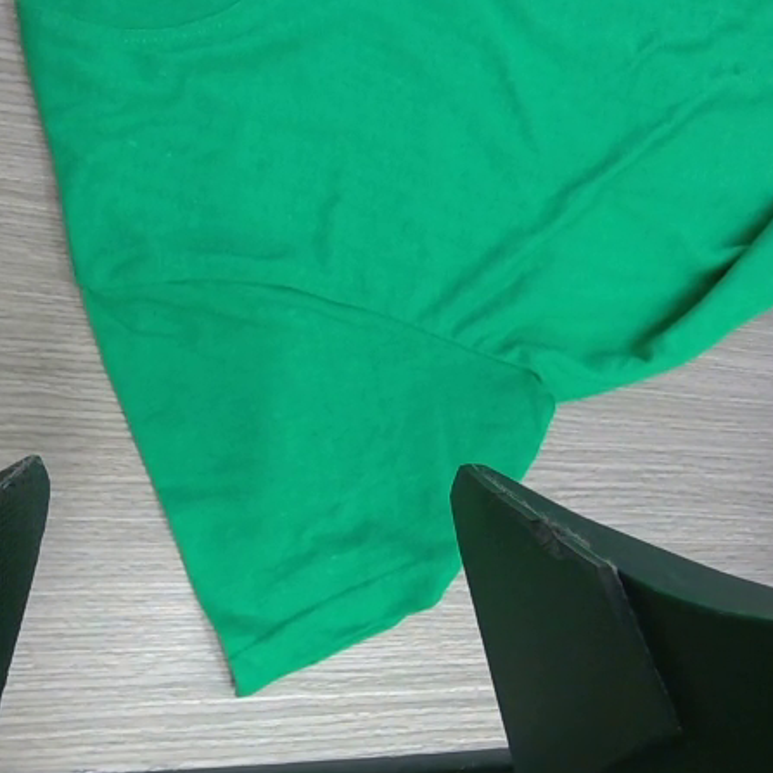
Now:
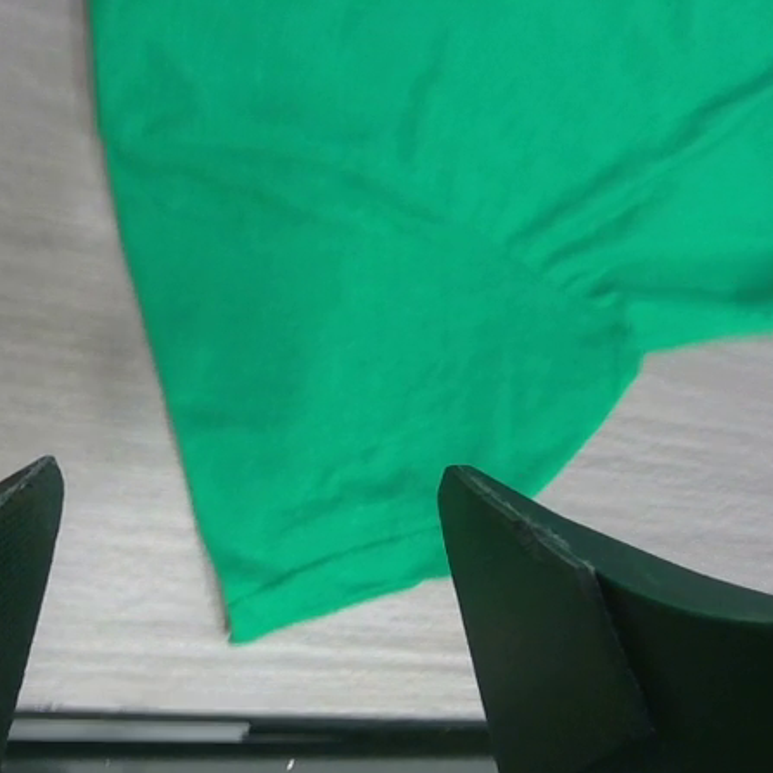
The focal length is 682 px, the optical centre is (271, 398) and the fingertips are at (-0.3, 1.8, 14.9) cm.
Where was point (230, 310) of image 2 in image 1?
[197, 404]
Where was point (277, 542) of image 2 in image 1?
[265, 597]
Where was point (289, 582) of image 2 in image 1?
[281, 633]
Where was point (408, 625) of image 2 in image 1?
[400, 662]
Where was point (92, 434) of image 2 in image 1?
[97, 520]
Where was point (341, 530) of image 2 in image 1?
[320, 580]
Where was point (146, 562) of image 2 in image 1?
[155, 628]
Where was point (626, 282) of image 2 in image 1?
[527, 337]
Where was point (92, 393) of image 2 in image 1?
[93, 486]
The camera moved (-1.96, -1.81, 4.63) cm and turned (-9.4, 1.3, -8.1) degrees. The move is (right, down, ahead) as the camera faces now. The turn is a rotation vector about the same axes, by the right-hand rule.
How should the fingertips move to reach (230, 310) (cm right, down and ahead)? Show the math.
Same point in image 1: (197, 404)
Lens distortion: small
With the camera's turn undone = (197, 404) rotated by (9.4, -1.3, 8.1) degrees = (188, 280)
Shift in x = 188 − 230 = -42 px
Pixels from centre = 188 − 271 = -83 px
Depth = (focal length × move right − pixels from centre × move ahead) ÷ shift = (682 × (-1.96) − (-83) × 4.63) ÷ (-42) = (-1336.72 − (-384.29)) ÷ (-42) = -952.43 ÷ (-42) = 22.7 cm
Right of the camera = (x − centre x) × depth ÷ focal length = (230 − 271) × 22.7 ÷ 682 = -1.4 cm
Down from the camera = (y − centre y) × depth ÷ focal length = (310 − 398) × 22.7 ÷ 682 = -2.9 cm
Offset = (right, down, depth) − fingertips = (-1.4, -2.9, 22.7) − (-0.3, 1.8, 14.9) = (-1.1, -4.7, 7.8) cm
Between the fingers? no
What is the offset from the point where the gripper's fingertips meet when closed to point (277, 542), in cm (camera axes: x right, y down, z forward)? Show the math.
Same point in image 1: (265, 597)
Lens distortion: small
With the camera's turn undone = (265, 597) rotated by (9.4, -1.3, 8.1) degrees = (231, 477)
Shift in y = 477 − 542 = -65 px
Pixels from centre = 477 − 398 = 79 px
Depth = (focal length × move down − pixels from centre × move ahead) ÷ shift = (682 × (-1.81) − 79 × 4.63) ÷ (-65) = (-1234.42 − 365.77) ÷ (-65) = -1600.19 ÷ (-65) = 24.6 cm
Right of the camera = (x − centre x) × depth ÷ focal length = (277 − 271) × 24.6 ÷ 682 = 0.2 cm
Down from the camera = (y − centre y) × depth ÷ focal length = (542 − 398) × 24.6 ÷ 682 = 5.2 cm
Offset = (right, down, depth) − fingertips = (0.2, 5.2, 24.6) − (-0.3, 1.8, 14.9) = (0.5, 3.4, 9.7) cm
Between the fingers? no
